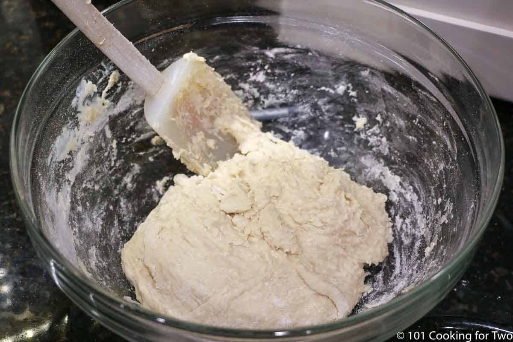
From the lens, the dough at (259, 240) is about 42 cm away.
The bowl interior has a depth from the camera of 48 cm.
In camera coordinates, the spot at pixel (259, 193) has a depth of 43 cm.
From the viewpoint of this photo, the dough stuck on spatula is 44 cm away.
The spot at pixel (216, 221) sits 42 cm from the camera.
